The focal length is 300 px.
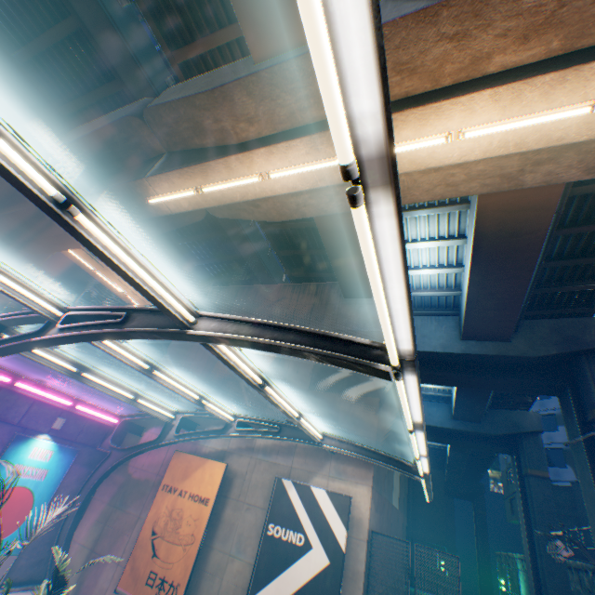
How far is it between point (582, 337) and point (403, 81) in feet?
47.7

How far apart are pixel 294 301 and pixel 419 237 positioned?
7.03m

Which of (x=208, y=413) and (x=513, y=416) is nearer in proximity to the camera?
(x=208, y=413)

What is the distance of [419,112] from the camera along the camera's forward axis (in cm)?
648

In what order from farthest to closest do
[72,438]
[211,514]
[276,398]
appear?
[72,438]
[211,514]
[276,398]

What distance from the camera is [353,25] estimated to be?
3.73ft

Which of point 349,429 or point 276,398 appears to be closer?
point 276,398

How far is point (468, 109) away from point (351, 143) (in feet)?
21.5

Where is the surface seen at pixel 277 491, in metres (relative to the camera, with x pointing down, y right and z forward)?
(6.58, -0.68, 10.10)

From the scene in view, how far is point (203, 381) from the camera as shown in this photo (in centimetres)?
1512

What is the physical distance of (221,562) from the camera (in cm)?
1015

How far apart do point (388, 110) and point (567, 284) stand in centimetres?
1638

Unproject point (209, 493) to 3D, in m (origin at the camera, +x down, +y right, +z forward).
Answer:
(7.12, -3.20, 10.83)

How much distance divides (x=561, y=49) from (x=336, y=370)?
11.3 metres

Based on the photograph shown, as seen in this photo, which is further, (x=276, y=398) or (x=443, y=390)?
(x=443, y=390)

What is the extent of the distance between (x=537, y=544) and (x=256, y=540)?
71.5ft

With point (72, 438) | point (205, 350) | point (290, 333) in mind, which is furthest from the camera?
point (205, 350)

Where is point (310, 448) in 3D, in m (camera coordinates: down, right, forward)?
(5.79, 0.48, 11.40)

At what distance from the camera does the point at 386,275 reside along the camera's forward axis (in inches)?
87.3

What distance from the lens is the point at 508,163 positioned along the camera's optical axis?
7449 millimetres

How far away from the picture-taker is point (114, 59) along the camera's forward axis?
10164 millimetres

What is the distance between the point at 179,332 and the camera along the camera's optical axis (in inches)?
182

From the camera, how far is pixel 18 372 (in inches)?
432
